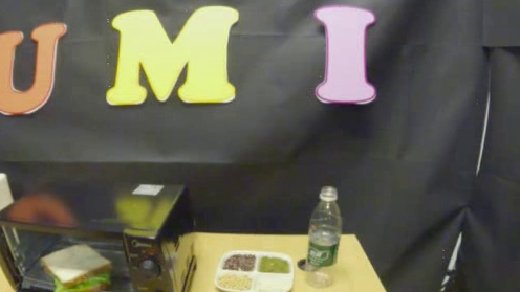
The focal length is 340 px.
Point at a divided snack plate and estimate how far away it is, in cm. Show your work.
Position in the image: (253, 273)
Edges: (215, 277), (294, 277)
Size in the image = 294 - 215 = 79 px
Physical size ≈ 15.8 cm
Distance from the camera = focal length * physical size / size in the image = 340 * 15.8 / 79 = 68.0 cm
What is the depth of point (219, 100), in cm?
81.7
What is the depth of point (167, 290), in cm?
48.2
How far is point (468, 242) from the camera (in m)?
0.86
